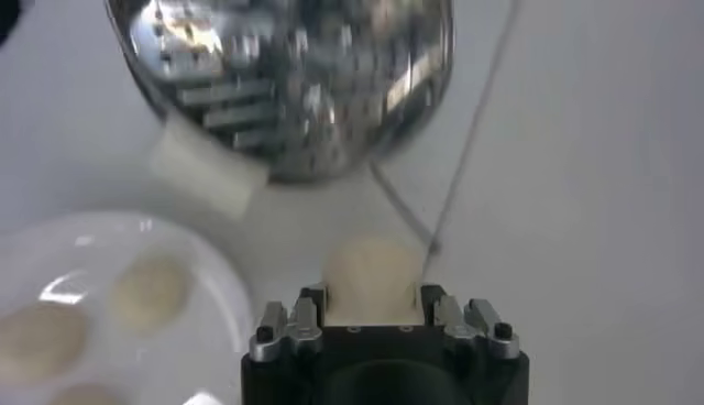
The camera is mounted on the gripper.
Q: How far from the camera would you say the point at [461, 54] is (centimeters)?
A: 63.2
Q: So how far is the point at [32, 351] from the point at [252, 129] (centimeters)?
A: 34.2
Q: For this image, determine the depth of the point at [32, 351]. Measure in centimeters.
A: 38.7
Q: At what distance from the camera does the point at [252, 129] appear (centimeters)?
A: 34.3
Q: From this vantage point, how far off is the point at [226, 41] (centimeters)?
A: 32.9
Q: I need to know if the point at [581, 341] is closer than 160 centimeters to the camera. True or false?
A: True.
